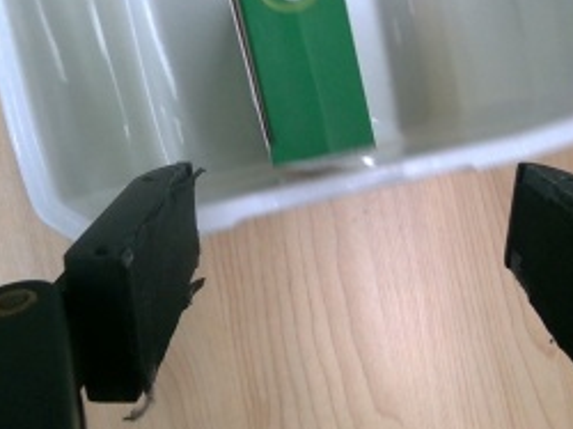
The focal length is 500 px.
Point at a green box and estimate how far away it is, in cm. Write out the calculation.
Position in the image: (292, 21)
Edges: (239, 34), (347, 11)
Size in the image = √((347 − 239)² + (34 − 11)²) = 110 px
True size ≈ 2.7 cm
Distance = focal length × true size / size in the image = 500 × 2.7 / 110 = 12.3 cm
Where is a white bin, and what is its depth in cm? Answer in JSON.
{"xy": [1, 67], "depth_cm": 13.5}
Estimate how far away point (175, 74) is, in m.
0.26
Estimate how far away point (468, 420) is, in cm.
28.4
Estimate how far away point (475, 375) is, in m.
0.28
